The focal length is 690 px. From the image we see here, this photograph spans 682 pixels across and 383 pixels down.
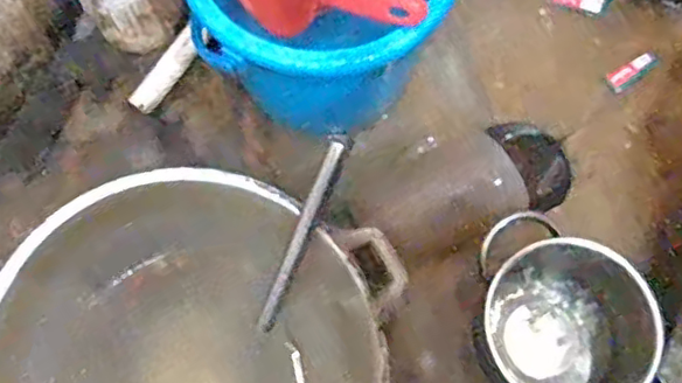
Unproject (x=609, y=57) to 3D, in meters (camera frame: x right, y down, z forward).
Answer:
(0.344, -0.172, 0.887)

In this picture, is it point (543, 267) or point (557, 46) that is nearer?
point (543, 267)

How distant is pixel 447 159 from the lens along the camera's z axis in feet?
2.74

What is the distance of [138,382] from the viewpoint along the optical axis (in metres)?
0.71

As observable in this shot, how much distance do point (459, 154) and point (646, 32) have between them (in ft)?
1.00

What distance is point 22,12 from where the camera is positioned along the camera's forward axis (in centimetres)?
79.5

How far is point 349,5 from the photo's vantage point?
0.65 metres

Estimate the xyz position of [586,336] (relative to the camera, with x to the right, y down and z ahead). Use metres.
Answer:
(0.271, 0.161, 0.763)

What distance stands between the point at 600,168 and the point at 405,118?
24.2cm

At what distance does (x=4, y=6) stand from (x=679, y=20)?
817 mm

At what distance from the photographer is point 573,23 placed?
0.90m

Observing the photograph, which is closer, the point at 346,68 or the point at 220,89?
the point at 346,68

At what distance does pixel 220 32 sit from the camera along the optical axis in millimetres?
638

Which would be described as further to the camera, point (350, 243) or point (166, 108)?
point (166, 108)

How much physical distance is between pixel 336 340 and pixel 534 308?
0.24 m

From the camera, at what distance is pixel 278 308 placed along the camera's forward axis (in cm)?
72.7

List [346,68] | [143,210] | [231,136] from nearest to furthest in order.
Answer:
1. [346,68]
2. [143,210]
3. [231,136]

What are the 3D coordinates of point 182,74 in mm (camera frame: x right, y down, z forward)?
(-196, -145, 855)

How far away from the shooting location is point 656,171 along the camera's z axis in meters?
0.83

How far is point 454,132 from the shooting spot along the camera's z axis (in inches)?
33.44

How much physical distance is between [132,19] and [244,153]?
8.13 inches

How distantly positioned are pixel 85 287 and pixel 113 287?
1.09 inches

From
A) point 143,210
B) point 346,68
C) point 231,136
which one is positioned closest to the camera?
point 346,68
